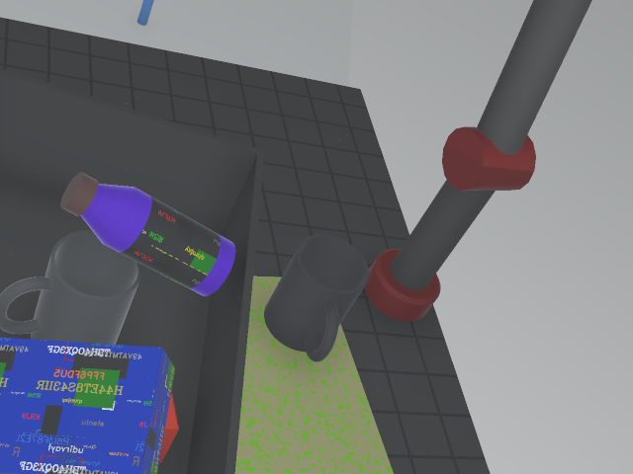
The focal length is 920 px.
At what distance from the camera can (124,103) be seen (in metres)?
0.98

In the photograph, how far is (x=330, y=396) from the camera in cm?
81.5

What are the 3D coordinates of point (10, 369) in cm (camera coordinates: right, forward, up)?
(-20.4, 61.0, -8.9)

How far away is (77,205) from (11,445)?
0.570 ft

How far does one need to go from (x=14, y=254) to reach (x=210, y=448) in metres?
0.27

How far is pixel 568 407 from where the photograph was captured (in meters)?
2.15

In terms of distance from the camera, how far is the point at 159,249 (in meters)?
0.68

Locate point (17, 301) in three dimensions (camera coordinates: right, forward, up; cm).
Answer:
(-24.7, 75.4, -5.3)

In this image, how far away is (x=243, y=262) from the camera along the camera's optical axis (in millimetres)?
728

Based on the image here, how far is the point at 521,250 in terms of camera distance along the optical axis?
249.1 centimetres

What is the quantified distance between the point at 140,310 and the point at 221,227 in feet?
0.41

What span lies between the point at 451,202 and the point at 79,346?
36.6 centimetres

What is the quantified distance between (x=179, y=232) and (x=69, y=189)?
0.09 m

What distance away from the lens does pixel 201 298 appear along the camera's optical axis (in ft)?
2.73

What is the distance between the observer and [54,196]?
2.782 ft

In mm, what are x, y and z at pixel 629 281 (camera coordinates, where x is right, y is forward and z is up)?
(877, 2581, -126)

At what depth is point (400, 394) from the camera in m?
0.85
